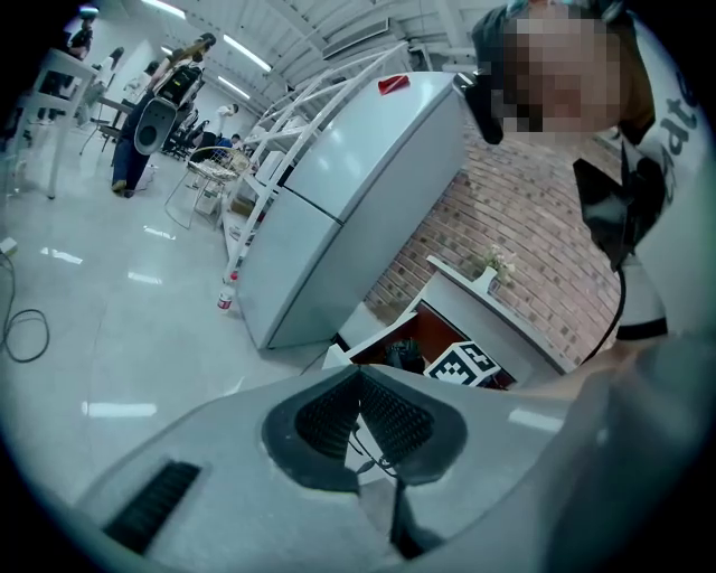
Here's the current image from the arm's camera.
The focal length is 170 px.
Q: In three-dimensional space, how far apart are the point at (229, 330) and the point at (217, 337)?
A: about 76 mm
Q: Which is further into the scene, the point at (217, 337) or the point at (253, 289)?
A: the point at (253, 289)
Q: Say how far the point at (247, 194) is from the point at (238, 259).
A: about 1539 mm
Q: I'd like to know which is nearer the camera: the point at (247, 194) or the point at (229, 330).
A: the point at (229, 330)
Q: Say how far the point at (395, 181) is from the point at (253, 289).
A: about 800 mm
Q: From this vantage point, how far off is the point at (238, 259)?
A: about 923 mm
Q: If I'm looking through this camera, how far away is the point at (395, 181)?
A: about 583 mm
